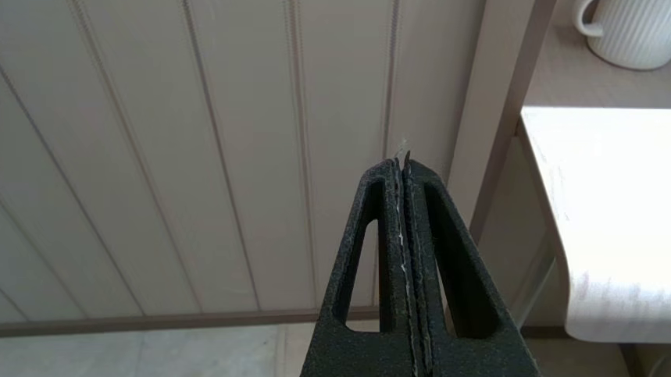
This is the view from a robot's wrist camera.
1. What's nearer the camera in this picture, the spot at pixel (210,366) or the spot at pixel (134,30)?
spot at pixel (134,30)
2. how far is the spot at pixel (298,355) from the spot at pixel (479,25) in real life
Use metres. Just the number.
0.728
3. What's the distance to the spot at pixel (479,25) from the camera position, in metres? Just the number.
0.574
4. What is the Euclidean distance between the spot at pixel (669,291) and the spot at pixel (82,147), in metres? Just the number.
0.683
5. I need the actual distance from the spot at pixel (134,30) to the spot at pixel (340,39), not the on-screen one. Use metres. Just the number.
0.229
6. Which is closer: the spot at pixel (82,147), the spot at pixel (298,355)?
spot at pixel (82,147)
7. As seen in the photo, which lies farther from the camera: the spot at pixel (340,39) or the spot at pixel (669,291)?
spot at pixel (340,39)
